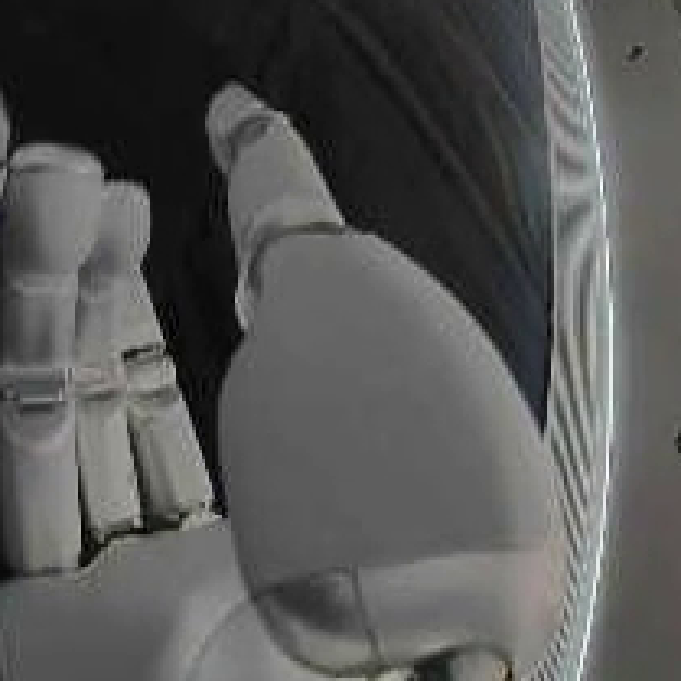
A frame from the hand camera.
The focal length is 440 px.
how far away is the spot at pixel (549, 353) from the camera in this shot
Reply in plain English. -> By my estimate, the spot at pixel (549, 353) is 1.51 m from the camera.
Less than 2.8 m between the lens and the spot at pixel (487, 242)? True or false? -> True.
How far away from the viewer does the spot at pixel (601, 408) sit? Reply in plain English. -> The range from the camera to the spot at pixel (601, 408) is 1.54 m.
